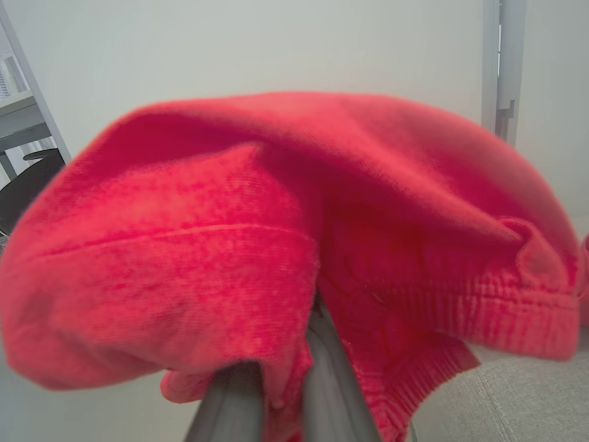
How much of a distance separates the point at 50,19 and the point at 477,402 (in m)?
0.994

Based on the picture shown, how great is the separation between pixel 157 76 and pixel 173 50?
6.6 centimetres

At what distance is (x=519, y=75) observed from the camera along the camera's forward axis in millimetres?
633

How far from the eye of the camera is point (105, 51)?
2.151 ft

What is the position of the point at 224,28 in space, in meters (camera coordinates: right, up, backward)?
(-0.144, 0.389, -0.629)

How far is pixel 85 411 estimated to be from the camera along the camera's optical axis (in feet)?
2.331

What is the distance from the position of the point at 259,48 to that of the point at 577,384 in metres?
0.698

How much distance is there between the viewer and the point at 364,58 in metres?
0.636

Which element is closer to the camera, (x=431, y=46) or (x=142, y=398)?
(x=431, y=46)

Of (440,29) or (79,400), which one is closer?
(440,29)

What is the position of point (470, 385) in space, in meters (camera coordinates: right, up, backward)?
(0.164, -0.153, -0.273)

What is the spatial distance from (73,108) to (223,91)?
1.233 ft

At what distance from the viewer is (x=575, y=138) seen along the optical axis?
0.666m

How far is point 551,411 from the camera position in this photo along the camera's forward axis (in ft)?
0.712

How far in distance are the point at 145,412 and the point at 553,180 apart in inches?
43.55

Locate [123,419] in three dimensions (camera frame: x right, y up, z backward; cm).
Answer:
(-41.9, -48.4, -66.9)

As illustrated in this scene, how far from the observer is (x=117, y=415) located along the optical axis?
682 millimetres

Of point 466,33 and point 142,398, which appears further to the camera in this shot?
point 142,398

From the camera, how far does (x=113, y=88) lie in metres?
0.684

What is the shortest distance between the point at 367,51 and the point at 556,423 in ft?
2.120

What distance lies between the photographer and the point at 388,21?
61.1 cm
